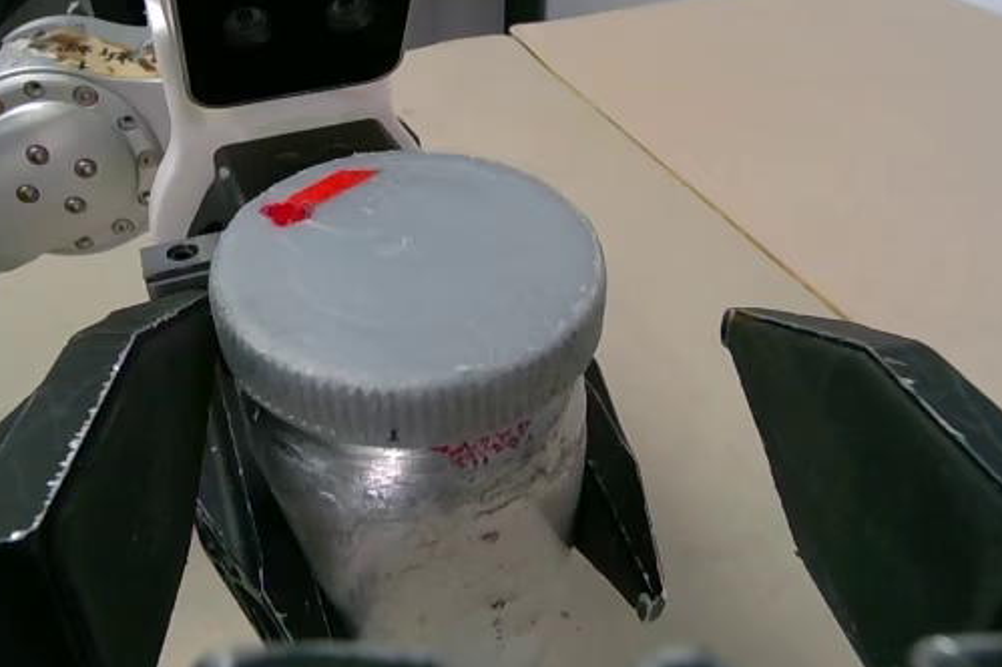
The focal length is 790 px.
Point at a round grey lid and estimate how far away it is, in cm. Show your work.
Position in the image: (412, 300)
Edges: (211, 300), (605, 300)
Apparent size = 605 - 211 = 394 px
Physical size ≈ 4.3 cm
Distance from the camera = focal length * physical size / apparent size = 790 * 4.3 / 394 = 8.6 cm
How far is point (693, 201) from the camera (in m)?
0.440
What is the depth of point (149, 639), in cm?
7.1
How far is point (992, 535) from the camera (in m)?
0.060
